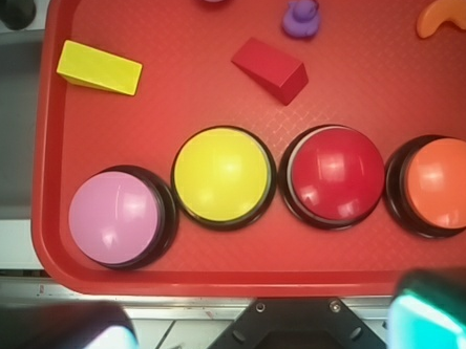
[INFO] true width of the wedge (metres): 0.032
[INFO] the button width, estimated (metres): 0.076
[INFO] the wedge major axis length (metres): 0.066
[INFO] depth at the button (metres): 0.258
